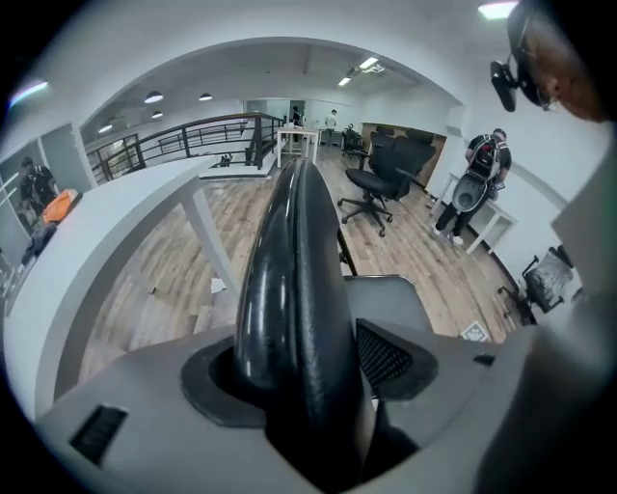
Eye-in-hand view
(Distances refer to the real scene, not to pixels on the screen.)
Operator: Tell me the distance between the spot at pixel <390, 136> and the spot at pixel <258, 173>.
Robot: 8.0 feet
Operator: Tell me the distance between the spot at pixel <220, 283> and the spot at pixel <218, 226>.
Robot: 2.3 feet
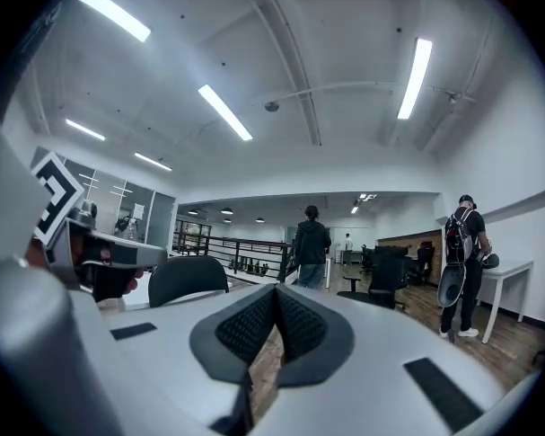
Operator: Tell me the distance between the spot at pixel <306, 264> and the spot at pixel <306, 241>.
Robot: 1.1 feet
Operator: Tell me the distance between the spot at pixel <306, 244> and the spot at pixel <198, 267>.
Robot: 4.9 feet
